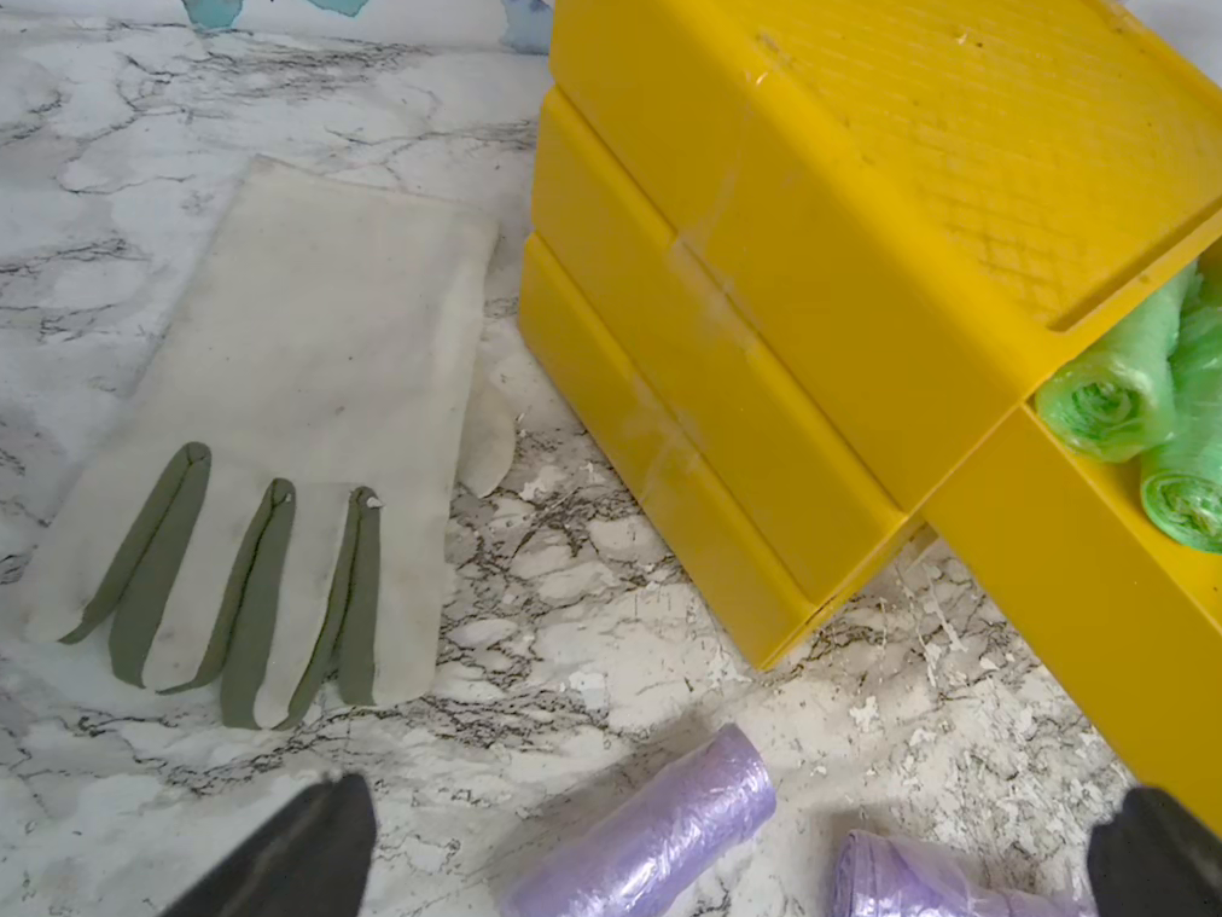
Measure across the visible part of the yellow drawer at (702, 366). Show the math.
Physical size ~ 19.9 cm
Edges: (536, 163), (872, 573)
Size in pixels = sqrt((872 - 536)**2 + (573 - 163)**2) = 530 px
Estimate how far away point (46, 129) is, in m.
0.414
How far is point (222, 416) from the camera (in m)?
0.352
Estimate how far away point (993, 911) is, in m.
0.305
